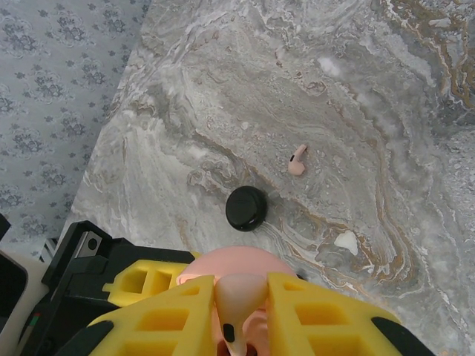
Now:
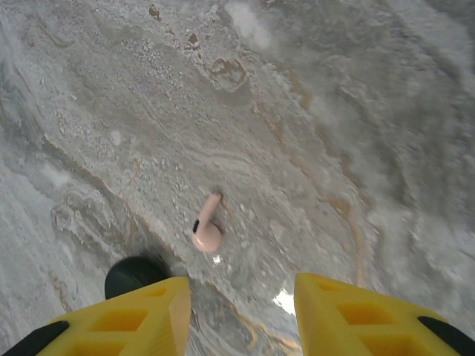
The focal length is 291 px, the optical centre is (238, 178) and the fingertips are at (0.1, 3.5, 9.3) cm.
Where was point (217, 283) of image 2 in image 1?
[298, 197]
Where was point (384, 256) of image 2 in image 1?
[394, 164]
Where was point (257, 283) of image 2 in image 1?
[323, 193]
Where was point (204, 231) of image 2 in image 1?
[296, 161]
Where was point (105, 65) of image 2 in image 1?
[245, 89]
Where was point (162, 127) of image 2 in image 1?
[275, 117]
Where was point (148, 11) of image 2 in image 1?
[275, 63]
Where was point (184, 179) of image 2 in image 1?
[285, 142]
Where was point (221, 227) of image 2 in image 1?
[304, 164]
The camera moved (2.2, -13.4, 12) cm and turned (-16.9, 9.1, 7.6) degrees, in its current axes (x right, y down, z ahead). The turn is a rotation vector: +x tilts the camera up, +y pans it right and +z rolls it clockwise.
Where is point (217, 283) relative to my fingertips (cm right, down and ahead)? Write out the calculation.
In image 1: (298, 197)
Lens distortion: small
With the camera's turn undone = (298, 197) rotated by (16.9, -9.1, -7.6) degrees = (248, 105)
Disparity in y = 105 - 283 = -178 px
Pixels from centre = 105 - 178 = -73 px
Depth = (focal length · move down - pixels from centre · move ahead) / disparity = (291 · (-13.4) - (-73) · 12) / (-178) = (-3899.4 - (-876)) / (-178) = -3023.4 / (-178) = 17.0 cm
Right of the camera = (x - centre x) · depth / focal length = (217 - 238) · 17.0 / 291 = -1.2 cm
Down from the camera = (y - centre y) · depth / focal length = (283 - 178) · 17.0 / 291 = 6.1 cm
From the fingertips = (right, down, depth) - fingertips = (-1.2, 6.1, 17.0) - (0.1, 3.5, 9.3) = (-1.3, 2.6, 7.7) cm
Would closing now pinch that exact spot? no
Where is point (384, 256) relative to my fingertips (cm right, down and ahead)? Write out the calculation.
In image 1: (394, 164)
Lens distortion: small
With the camera's turn undone = (394, 164) rotated by (16.9, -9.1, -7.6) degrees = (338, 60)
Disparity in y = 60 - 256 = -196 px
Pixels from centre = 60 - 178 = -118 px
Depth = (focal length · move down - pixels from centre · move ahead) / disparity = (291 · (-13.4) - (-118) · 12) / (-196) = (-3899.4 - (-1416)) / (-196) = -2483.4 / (-196) = 12.7 cm
Right of the camera ≈ 6.5 cm
Down from the camera ≈ 3.5 cm
From the fingertips = (right, down, depth) - fingertips = (6.5, 3.5, 12.7) - (0.1, 3.5, 9.3) = (6.4, 0.0, 3.4) cm
Would closing now pinch that exact spot? no
